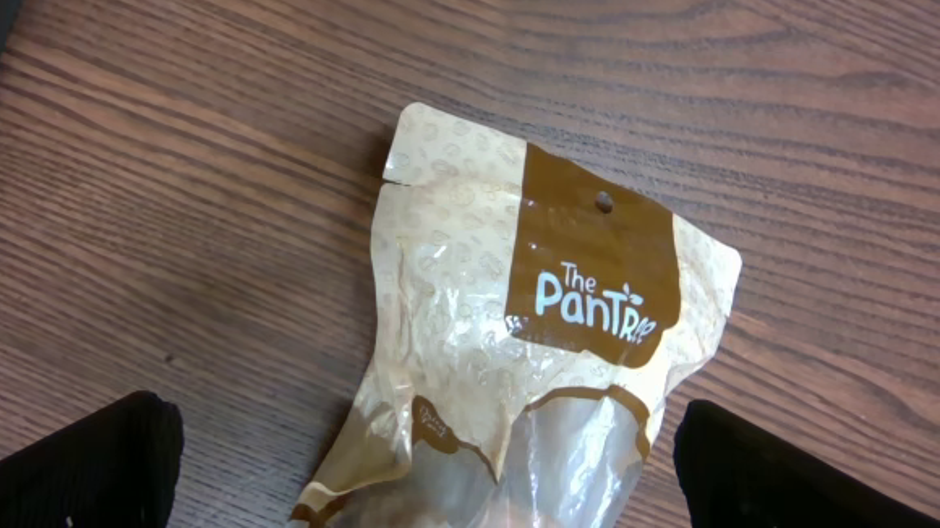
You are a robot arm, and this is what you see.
Q: How far in the gripper's pointing direction does the brown snack pouch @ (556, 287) lie beyond the fingertips? A rough figure will do. Write numbers in words.
A: Seven centimetres
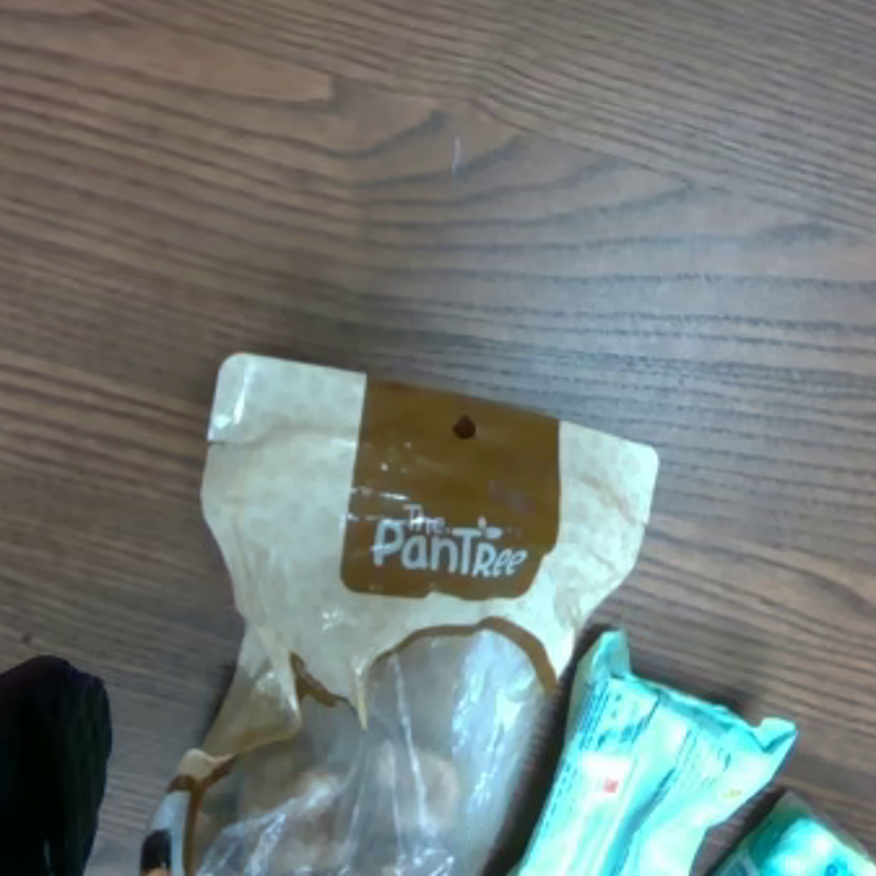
Q: How far in the gripper's pointing direction does the teal wrapper @ (664, 762) lie beyond the fingertips? A rough figure will do. Write numbers in words.
A: Thirteen centimetres
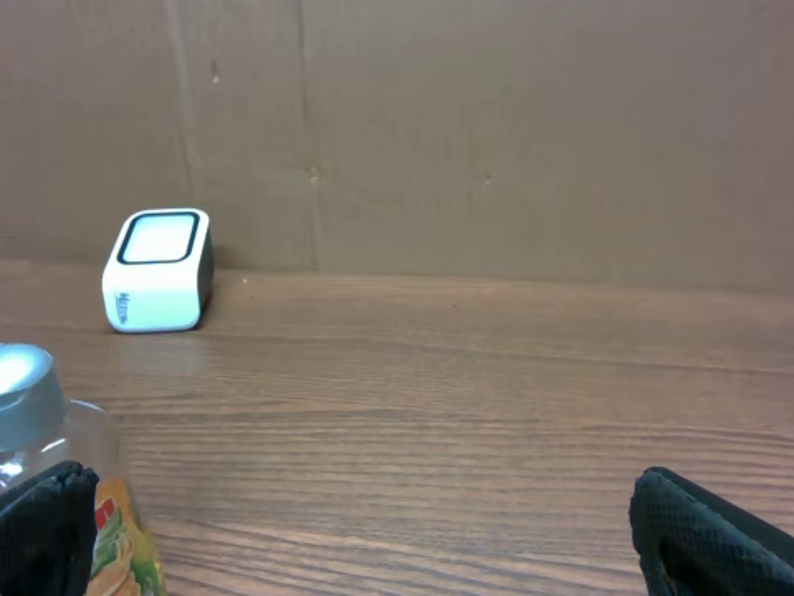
Q: How far in the gripper's pointing direction does the shiny cap lie beyond the fingertips? A rough figure will do. Write numbers in words.
A: Seven centimetres
